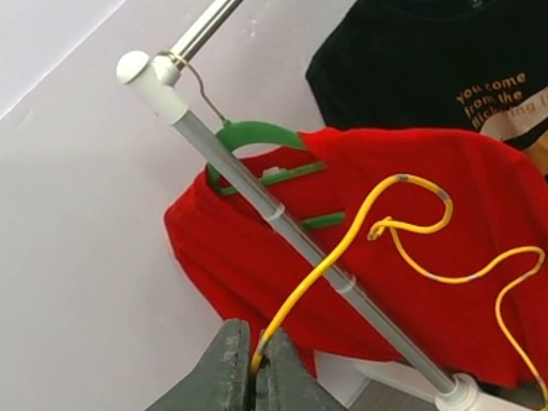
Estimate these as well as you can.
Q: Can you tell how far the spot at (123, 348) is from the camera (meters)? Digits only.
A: 0.737
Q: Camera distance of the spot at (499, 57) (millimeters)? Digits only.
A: 713
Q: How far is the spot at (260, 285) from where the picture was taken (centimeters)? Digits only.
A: 72.2
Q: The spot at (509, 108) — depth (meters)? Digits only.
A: 0.753
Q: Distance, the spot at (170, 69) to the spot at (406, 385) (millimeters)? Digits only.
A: 523
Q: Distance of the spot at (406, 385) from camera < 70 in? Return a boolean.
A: True
